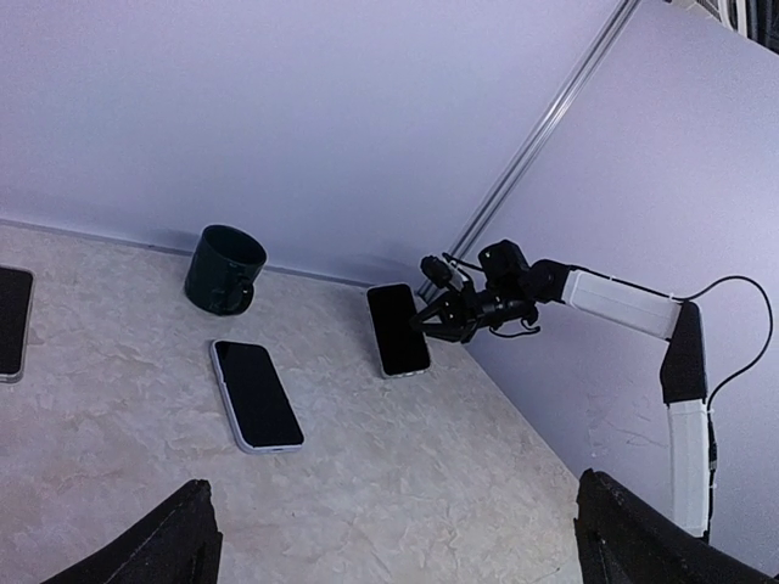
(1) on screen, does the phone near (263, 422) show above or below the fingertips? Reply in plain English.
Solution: In the photo, the phone near (263, 422) is above the fingertips.
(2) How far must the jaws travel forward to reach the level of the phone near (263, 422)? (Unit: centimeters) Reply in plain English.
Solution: 24.7 cm.
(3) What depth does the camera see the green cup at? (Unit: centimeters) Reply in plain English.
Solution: It's roughly 48.0 cm from the lens.
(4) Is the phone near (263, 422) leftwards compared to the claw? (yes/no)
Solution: Yes.
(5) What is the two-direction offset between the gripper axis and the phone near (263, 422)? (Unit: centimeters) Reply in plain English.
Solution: The gripper should go 12.8 cm left and 21.0 cm down.
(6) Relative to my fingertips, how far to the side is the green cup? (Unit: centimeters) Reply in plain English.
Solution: About 18.5 cm left, I think.
